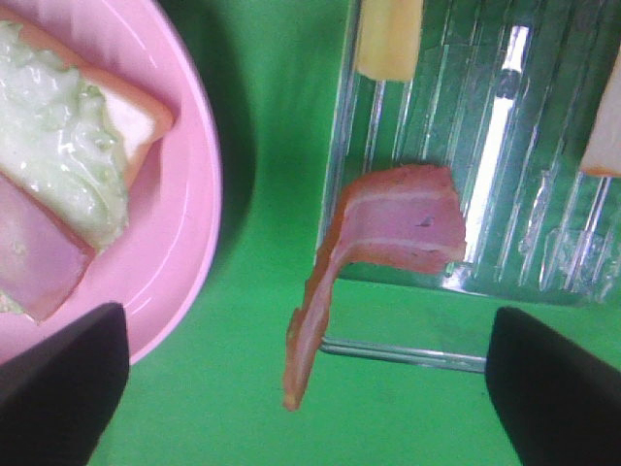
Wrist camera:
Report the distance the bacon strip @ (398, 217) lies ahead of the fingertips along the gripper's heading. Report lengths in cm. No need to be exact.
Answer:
8 cm
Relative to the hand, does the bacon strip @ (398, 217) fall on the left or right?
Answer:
right
